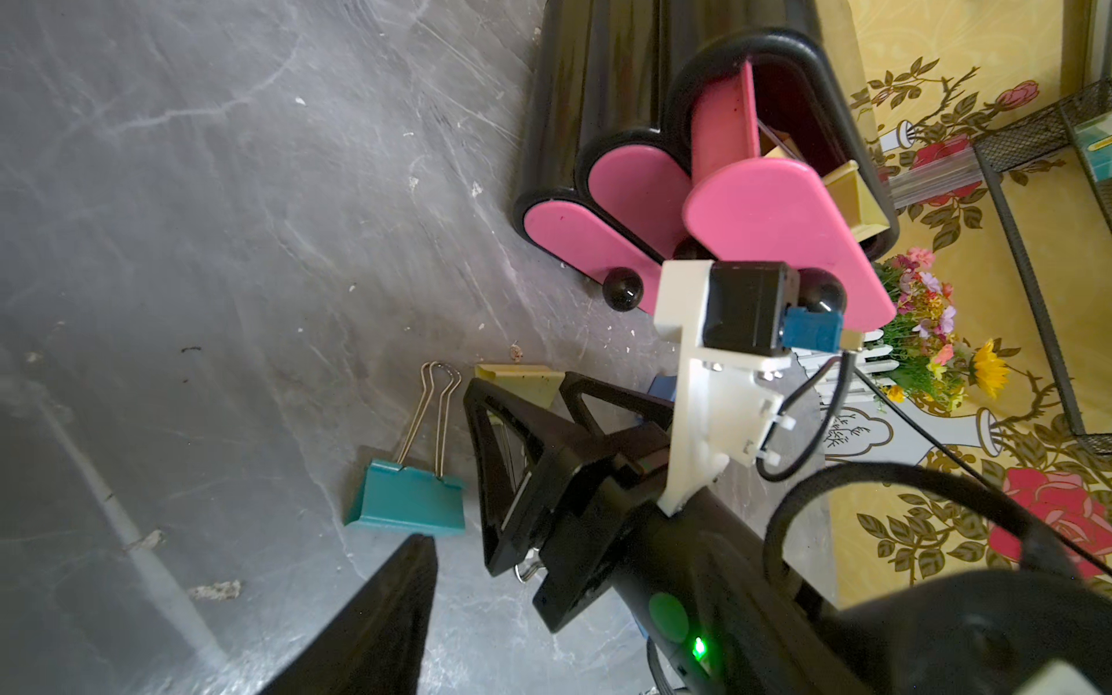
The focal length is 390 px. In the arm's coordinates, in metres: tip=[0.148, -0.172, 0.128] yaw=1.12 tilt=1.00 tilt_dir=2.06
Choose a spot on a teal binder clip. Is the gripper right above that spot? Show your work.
Teal binder clip: at (406, 493)
Where the gripper would land: (393, 511)
Error right in the image ≈ 0.007 m
Error up in the image ≈ 0.007 m
Image right, in the arm's axes = (cos(yaw), sin(yaw)) = (cos(1.12), sin(1.12)) = (0.436, 0.900)
Image up, in the arm's axes = (-sin(yaw), cos(yaw)) = (-0.900, 0.436)
Move = error right × image right + error up × image up = 0.007 × (0.436, 0.900) + 0.007 × (-0.900, 0.436) = (-0.003, 0.009) m
Goal = tip + move = (0.148, -0.172) + (-0.003, 0.009) = (0.145, -0.163) m
Length of the move = √((-0.003)² + 0.009²) = 0.009 m
Lined up (within 0.02 m)? 0.009 < 0.02, so yes
